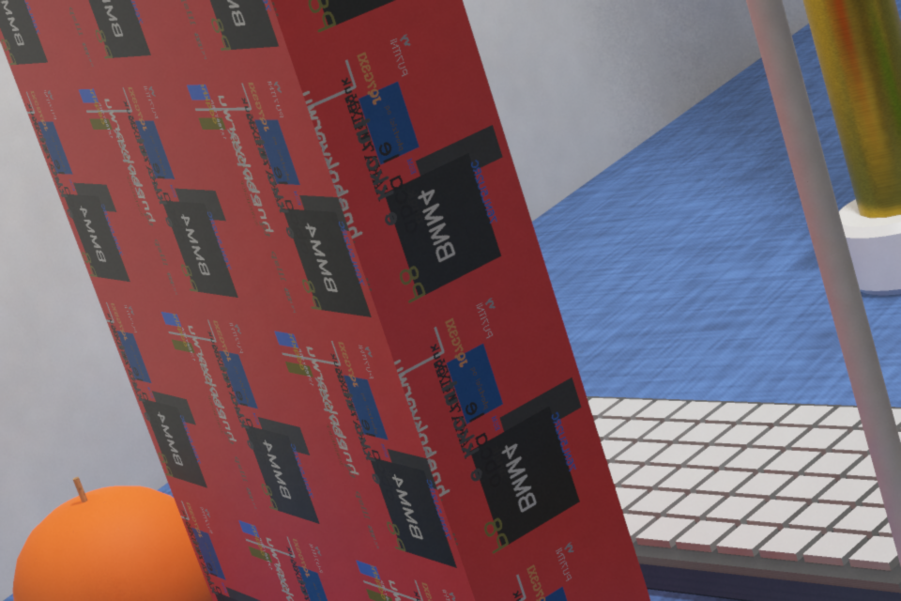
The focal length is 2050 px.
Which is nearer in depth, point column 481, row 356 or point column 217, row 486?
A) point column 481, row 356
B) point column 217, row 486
A) point column 481, row 356
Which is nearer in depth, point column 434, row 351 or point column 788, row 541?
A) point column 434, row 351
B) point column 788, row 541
A) point column 434, row 351
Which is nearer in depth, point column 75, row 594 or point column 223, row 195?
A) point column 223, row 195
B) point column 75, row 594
A) point column 223, row 195
